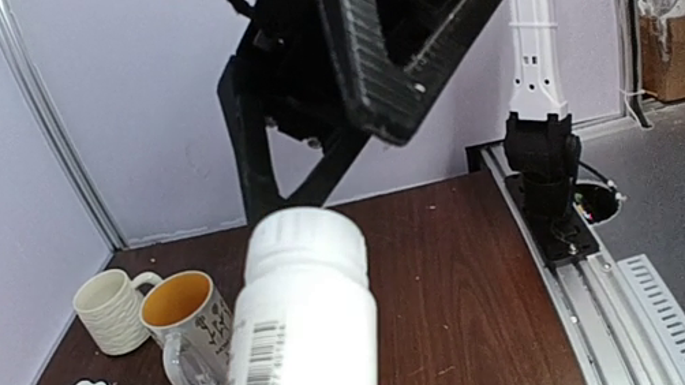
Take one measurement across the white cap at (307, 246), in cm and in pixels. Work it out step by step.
Real span ≈ 2.6 cm
Endpoints: (249, 244), (364, 248)
Apparent span = √((364 - 249)² + (248 - 244)²) = 115 px
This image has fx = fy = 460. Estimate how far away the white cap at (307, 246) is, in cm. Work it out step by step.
Distance = focal length × real span / apparent span = 460 × 2.6 / 115 = 10.4 cm
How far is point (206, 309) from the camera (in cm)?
43.4
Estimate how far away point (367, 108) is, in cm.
9.0
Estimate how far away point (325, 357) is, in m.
0.08
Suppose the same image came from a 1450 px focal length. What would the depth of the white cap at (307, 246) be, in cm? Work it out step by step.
Distance = focal length × real span / apparent span = 1450 × 2.6 / 115 = 32.8 cm
